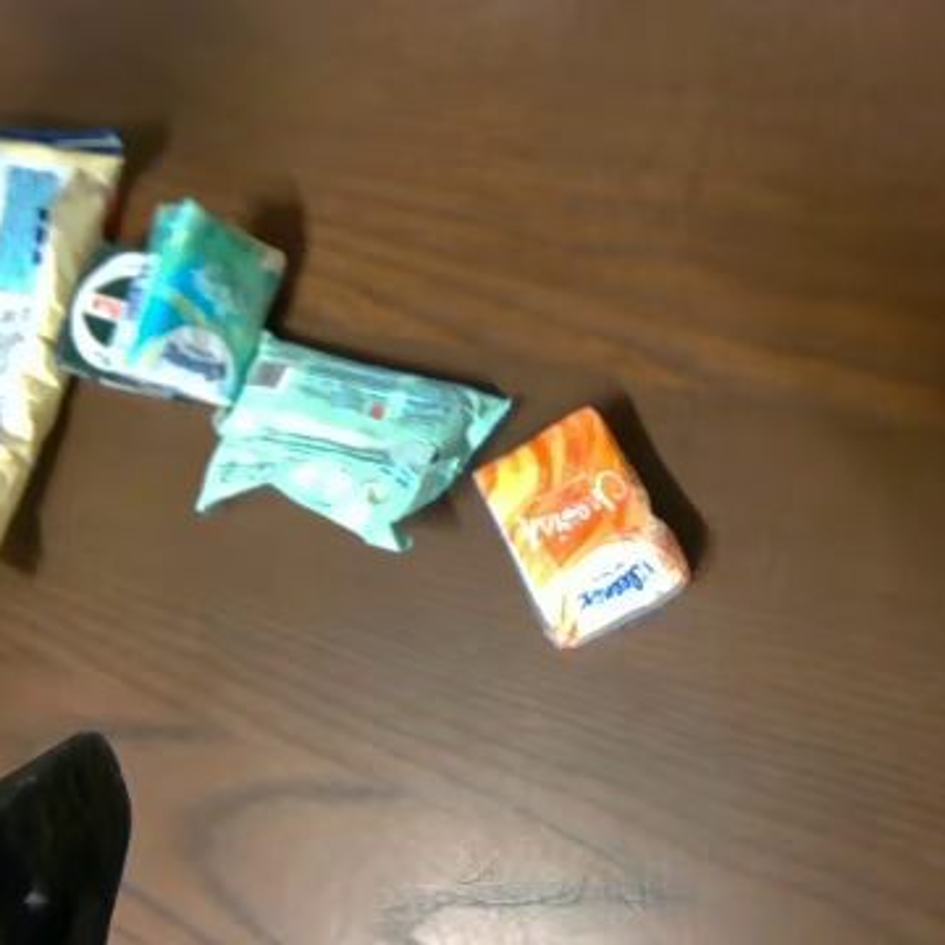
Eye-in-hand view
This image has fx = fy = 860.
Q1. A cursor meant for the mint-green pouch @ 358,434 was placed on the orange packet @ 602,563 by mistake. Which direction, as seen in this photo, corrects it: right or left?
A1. left

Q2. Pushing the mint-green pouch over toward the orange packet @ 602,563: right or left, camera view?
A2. right

